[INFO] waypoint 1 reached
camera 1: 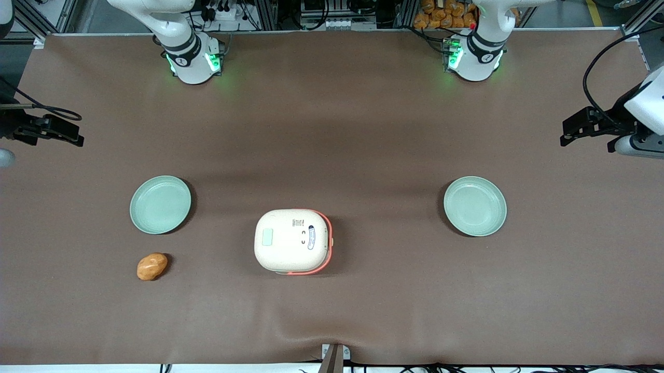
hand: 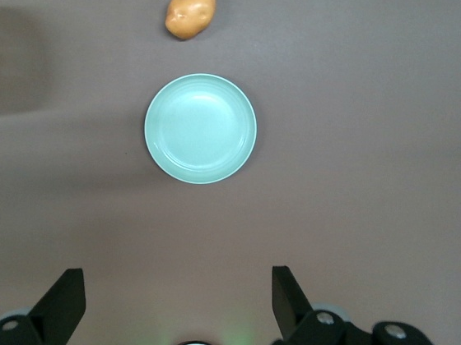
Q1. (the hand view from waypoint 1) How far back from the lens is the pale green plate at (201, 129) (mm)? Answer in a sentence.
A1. The pale green plate at (201, 129) sits about 564 millimetres away.

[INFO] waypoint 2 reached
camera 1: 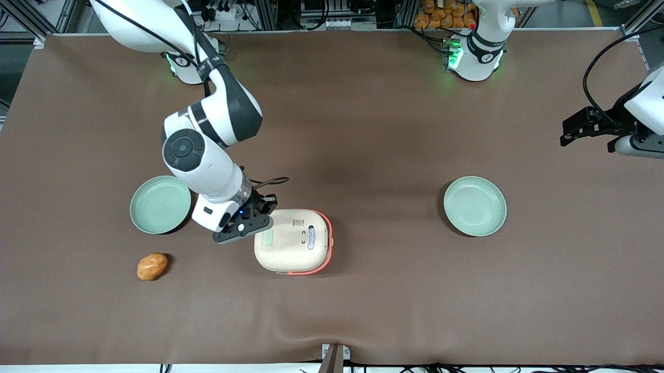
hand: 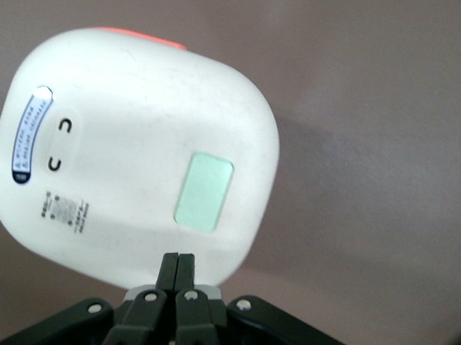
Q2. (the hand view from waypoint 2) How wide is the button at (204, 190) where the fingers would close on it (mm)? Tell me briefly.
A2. About 27 millimetres across.

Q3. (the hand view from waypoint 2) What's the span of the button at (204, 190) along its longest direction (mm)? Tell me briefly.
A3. Best guess, 48 millimetres.

